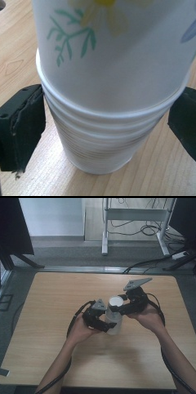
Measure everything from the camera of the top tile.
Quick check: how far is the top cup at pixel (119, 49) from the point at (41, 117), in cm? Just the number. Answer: 6.5
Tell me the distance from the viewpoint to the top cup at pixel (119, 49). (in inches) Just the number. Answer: 2.0
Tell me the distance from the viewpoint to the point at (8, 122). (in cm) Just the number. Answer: 7.0
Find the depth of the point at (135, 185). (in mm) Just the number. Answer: 157
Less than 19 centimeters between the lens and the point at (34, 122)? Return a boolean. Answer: True
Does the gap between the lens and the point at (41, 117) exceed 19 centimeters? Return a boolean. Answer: False
